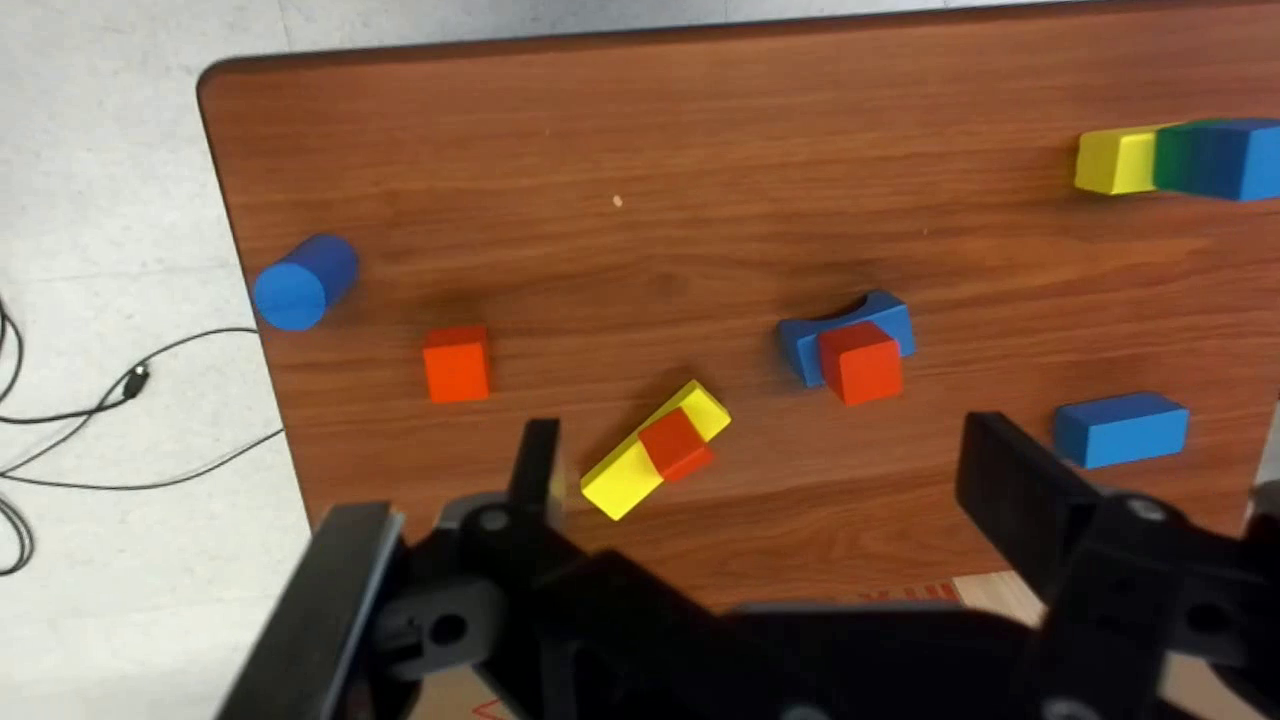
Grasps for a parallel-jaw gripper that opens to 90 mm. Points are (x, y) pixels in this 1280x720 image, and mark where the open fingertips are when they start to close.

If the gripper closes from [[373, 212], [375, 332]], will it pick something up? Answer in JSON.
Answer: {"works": false, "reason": "slips"}

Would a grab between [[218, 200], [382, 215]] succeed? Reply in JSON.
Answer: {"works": false, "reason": "slips"}

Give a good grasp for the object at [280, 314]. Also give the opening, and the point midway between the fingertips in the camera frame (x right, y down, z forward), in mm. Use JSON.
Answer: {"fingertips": [[266, 235], [354, 316]], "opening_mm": 51, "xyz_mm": [-150, -39, 335]}

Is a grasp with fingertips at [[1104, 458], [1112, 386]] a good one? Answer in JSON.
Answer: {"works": true}

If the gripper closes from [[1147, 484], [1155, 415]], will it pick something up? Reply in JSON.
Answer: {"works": false, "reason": "finger_hits_object"}

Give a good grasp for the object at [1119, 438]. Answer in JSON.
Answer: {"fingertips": [[1100, 370], [1111, 473]]}

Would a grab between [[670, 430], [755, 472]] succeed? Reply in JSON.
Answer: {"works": false, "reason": "finger_hits_object"}

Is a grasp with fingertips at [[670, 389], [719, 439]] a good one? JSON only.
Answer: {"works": true}

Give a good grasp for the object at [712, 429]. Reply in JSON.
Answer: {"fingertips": [[631, 403], [718, 450]]}

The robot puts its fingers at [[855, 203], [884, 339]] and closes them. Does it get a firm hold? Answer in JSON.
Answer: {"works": false, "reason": "finger_hits_object"}

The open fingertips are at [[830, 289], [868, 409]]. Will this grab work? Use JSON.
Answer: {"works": true}

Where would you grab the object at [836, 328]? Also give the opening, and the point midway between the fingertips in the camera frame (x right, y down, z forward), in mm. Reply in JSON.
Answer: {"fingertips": [[840, 291], [861, 407]], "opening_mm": 70, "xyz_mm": [111, -5, 387]}

